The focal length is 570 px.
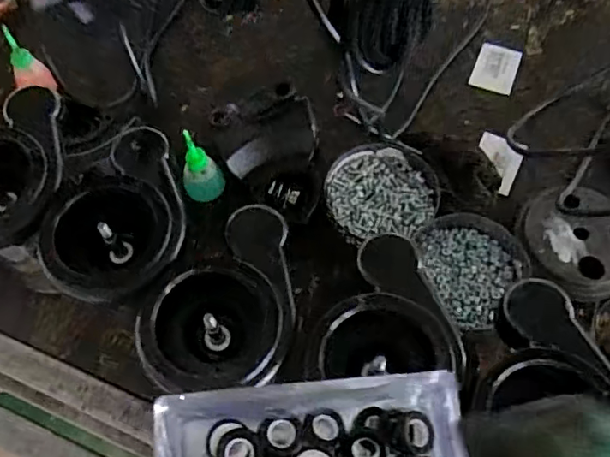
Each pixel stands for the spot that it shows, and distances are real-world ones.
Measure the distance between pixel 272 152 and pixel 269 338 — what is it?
311 millimetres

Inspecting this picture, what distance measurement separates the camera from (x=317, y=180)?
0.676 m

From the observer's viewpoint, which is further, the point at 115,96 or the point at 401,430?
the point at 115,96

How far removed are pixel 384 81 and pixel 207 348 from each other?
0.455 meters

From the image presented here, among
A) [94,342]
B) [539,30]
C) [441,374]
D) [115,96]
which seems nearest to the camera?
[441,374]

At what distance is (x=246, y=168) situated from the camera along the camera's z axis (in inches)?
27.17

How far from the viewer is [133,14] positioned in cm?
76.2

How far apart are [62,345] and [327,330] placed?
0.347 metres

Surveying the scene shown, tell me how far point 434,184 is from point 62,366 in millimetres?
465

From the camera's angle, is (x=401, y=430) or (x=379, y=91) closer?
(x=401, y=430)

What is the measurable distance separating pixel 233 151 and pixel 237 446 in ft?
1.373

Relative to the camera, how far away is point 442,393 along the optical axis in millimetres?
336

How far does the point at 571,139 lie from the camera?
0.724 metres

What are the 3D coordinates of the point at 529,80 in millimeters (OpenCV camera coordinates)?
(306, -202, 783)

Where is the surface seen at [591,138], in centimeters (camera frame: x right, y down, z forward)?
(35.9, -11.3, 71.9)

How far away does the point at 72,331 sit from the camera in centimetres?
63.5

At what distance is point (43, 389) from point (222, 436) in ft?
1.220

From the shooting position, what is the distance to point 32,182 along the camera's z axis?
52.1cm

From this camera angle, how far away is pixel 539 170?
0.701 m

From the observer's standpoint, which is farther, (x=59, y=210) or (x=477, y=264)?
(x=477, y=264)

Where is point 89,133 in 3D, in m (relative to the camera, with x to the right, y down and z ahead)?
(-0.266, -0.118, 0.711)

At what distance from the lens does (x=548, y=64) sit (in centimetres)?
79.4

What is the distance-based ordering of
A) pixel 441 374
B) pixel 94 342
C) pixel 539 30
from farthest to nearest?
pixel 539 30
pixel 94 342
pixel 441 374
